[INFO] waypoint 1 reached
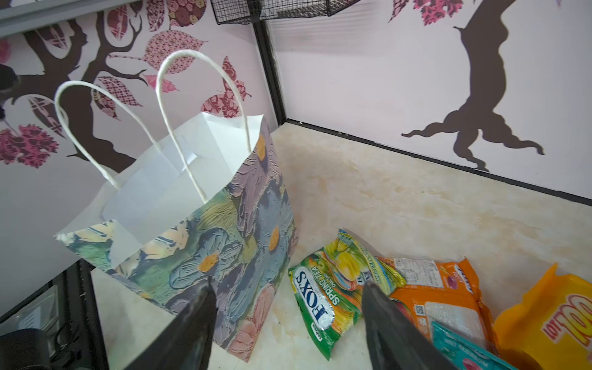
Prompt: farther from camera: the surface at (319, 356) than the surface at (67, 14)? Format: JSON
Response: {"estimate": false}

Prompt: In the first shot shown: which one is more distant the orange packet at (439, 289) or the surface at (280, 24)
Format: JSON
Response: {"estimate": "surface at (280, 24)"}

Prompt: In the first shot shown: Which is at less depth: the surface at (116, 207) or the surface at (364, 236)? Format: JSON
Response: {"estimate": "surface at (116, 207)"}

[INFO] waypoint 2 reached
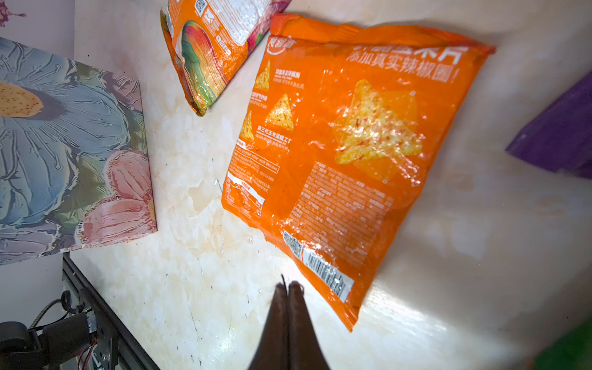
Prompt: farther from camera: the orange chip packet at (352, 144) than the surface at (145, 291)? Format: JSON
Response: {"estimate": false}

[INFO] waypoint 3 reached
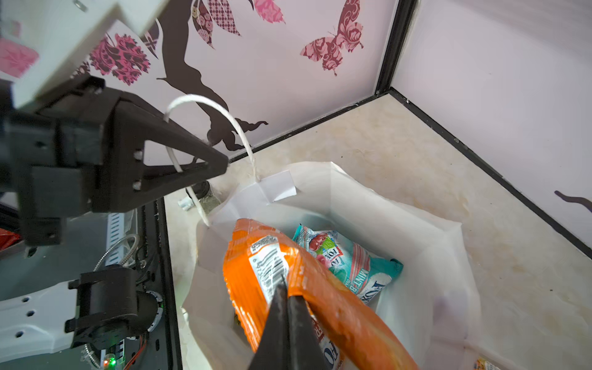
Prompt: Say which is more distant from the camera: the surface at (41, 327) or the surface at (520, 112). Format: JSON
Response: {"estimate": "surface at (520, 112)"}

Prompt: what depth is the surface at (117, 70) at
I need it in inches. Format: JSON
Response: {"estimate_in": 15.0}

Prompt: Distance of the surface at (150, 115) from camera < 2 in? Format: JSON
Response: {"estimate": false}

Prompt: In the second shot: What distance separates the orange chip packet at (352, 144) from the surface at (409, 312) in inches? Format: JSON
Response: {"estimate_in": 3.6}

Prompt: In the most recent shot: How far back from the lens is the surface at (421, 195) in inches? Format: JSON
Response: {"estimate_in": 17.9}

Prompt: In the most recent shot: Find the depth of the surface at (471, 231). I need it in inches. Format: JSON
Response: {"estimate_in": 15.9}

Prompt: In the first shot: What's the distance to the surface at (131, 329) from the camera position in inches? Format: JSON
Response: {"estimate_in": 15.0}

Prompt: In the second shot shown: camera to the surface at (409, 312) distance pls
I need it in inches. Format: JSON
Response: {"estimate_in": 4.4}

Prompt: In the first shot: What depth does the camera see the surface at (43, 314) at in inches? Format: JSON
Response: {"estimate_in": 17.2}

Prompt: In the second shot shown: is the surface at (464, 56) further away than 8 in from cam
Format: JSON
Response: {"estimate": false}

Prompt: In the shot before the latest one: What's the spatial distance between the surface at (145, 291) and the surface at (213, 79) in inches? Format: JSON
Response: {"estimate_in": 11.3}

